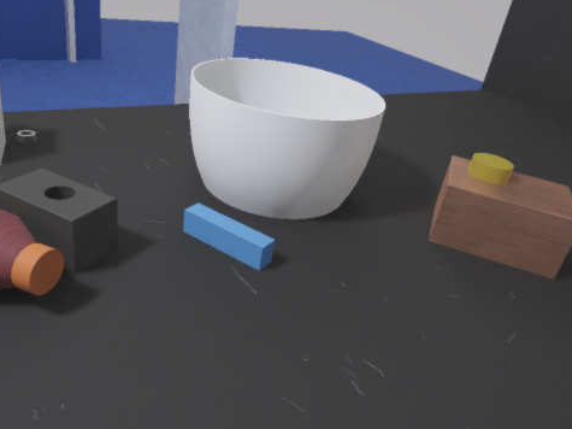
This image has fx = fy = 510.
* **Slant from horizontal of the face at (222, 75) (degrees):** 89°
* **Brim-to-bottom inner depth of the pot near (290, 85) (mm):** 101 mm
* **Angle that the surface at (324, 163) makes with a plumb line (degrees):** 4°
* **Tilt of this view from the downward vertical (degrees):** 61°
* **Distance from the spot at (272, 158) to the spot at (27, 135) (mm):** 275 mm
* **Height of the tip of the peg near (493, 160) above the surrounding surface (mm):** 15 mm
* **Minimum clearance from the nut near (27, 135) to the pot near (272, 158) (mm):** 167 mm
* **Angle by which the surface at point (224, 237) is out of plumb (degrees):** 1°
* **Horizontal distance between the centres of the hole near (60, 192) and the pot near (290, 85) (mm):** 227 mm
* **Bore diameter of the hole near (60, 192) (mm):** 21 mm
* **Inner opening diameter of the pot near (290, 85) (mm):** 186 mm
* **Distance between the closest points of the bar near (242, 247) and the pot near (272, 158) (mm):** 40 mm
